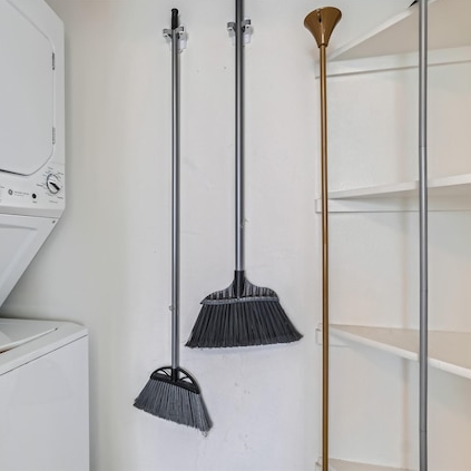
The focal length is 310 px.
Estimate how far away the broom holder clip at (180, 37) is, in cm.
101.3
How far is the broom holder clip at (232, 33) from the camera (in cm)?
99.6
